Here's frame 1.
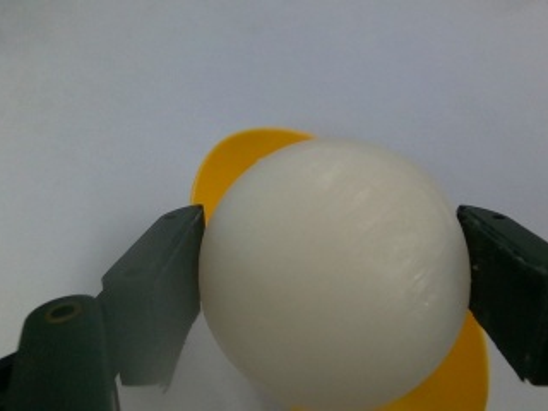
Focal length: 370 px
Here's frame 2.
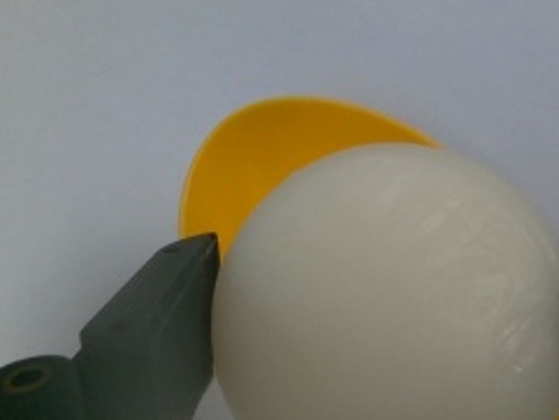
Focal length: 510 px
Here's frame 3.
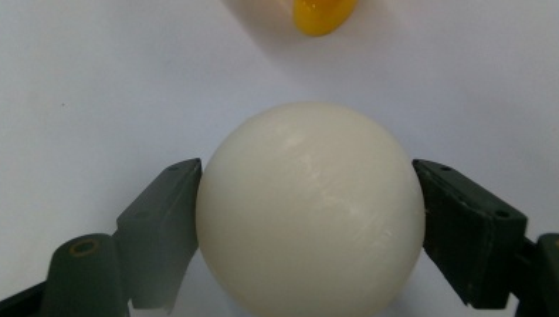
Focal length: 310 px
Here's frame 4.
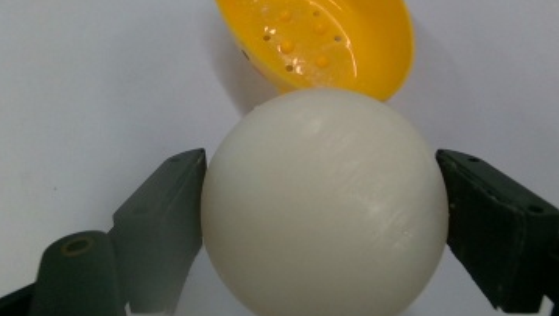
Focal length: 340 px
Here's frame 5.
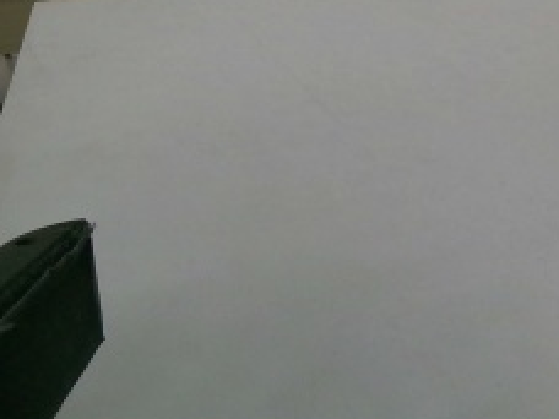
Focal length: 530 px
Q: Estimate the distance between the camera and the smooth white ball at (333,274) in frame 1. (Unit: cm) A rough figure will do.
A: 7cm
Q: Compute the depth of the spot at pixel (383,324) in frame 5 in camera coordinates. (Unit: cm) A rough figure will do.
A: 16cm
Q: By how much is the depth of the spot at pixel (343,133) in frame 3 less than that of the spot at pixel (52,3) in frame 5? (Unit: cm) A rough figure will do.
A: 30cm
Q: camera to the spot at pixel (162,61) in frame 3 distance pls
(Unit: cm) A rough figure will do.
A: 18cm
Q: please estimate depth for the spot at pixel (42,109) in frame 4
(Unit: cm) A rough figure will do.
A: 21cm
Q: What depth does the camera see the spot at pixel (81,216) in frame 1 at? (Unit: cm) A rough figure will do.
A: 21cm
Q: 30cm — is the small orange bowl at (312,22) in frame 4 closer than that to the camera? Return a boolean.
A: true
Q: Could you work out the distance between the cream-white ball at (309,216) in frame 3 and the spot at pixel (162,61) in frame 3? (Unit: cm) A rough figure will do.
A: 15cm
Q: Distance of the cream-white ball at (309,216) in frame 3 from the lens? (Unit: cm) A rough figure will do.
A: 7cm
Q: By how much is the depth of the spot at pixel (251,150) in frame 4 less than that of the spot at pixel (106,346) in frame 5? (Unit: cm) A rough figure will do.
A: 8cm
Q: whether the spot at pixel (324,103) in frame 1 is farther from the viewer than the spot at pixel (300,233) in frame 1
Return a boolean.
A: true
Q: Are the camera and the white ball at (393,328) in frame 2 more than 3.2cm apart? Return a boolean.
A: true
